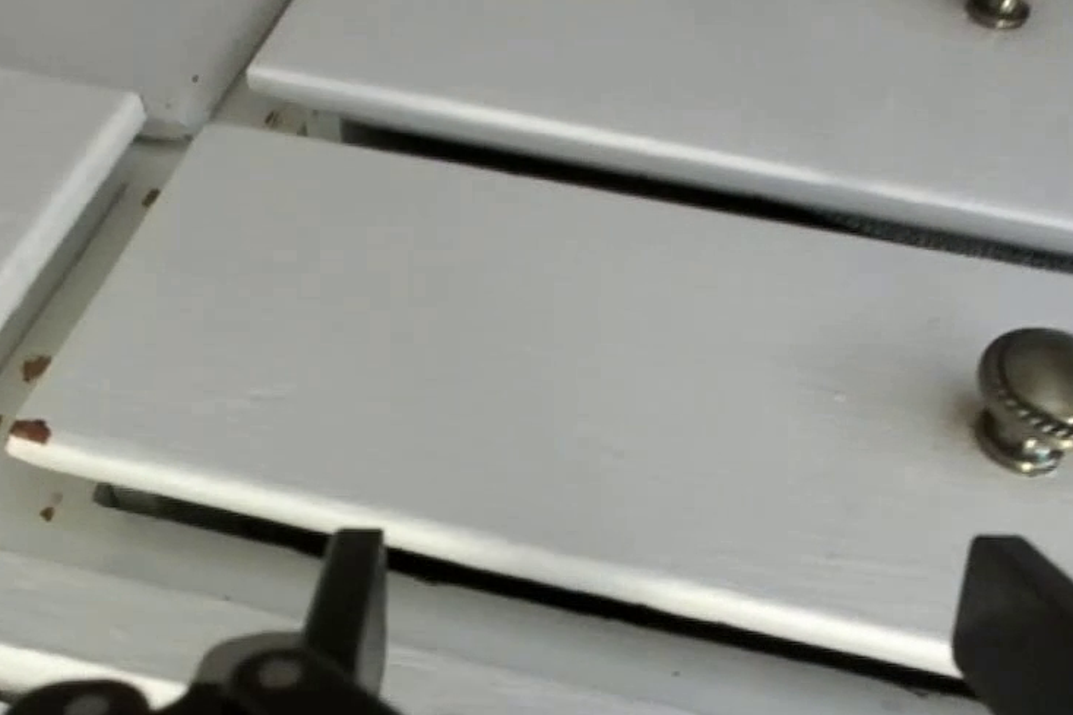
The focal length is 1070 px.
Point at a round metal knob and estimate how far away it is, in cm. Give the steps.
Pixel: (1054, 385)
Edge pixels: (1016, 330), (1071, 448)
Size in the image = √((1071 − 1016)² + (448 − 330)²) = 130 px
Physical size ≈ 2.7 cm
Distance from the camera = focal length × physical size / size in the image = 1070 × 2.7 / 130 = 22.2 cm
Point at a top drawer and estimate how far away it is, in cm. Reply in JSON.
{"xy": [736, 56], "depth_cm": 30.1}
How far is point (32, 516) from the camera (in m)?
0.235
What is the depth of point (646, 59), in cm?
29.8
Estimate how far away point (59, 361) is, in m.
0.231
